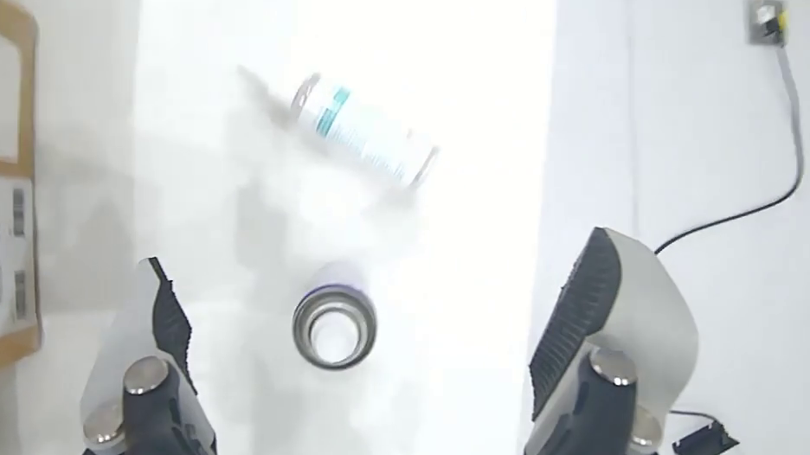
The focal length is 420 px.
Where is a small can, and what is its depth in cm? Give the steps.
Pixel: (322, 106)
Opposite edges: (298, 90), (428, 168)
Size in the image = √((428 − 298)² + (168 − 90)²) = 152 px
Actual size ≈ 9.3 cm
Distance = focal length × actual size / size in the image = 420 × 9.3 / 152 = 25.7 cm
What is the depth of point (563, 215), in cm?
91.2
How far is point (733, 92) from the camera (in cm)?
95.1
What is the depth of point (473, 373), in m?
0.316
